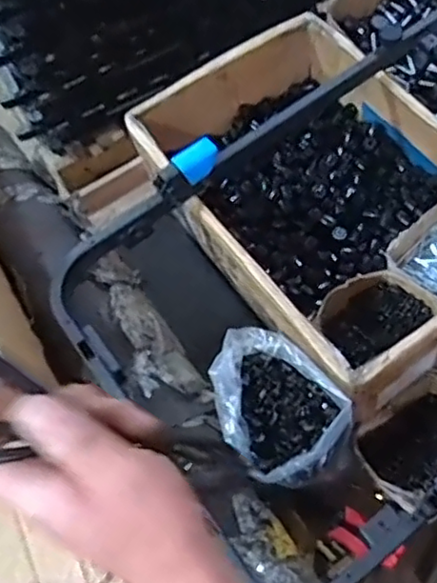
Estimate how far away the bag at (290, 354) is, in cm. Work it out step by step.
Edge pixels: (223, 340), (333, 453)
Real size ≈ 18.6 cm
Size in pixels = √((333 − 223)² + (453 − 340)²) = 158 px
Focal length ≈ 630 px
Depth = focal length × real size / size in pixels = 630 × 18.6 / 158 = 74.2 cm
